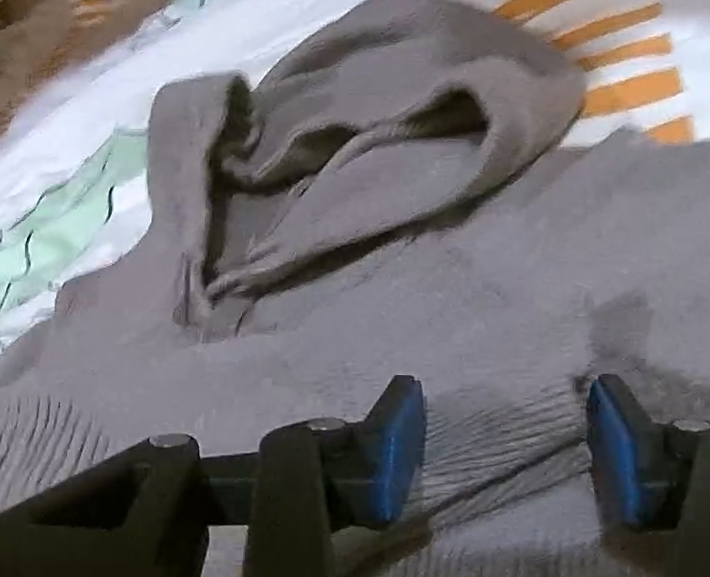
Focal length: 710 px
Quick check: how far is the ribbed grey hem at x=497, y=465 from the spot at pixel x=249, y=210 in cm? Number only. -> 21.7
What depth does the camera see the ribbed grey hem at x=497, y=465 at in cm? Number only. -> 14.2
Compute the depth of the spot at pixel x=170, y=269 in camera coordinates. (in cm) Number only. -> 31.9
Guess how far the spot at pixel x=134, y=269 is from the lens. (in cm) Number only. -> 34.2
Range to the spot at pixel x=249, y=210 in cm? Number only. -> 33.1
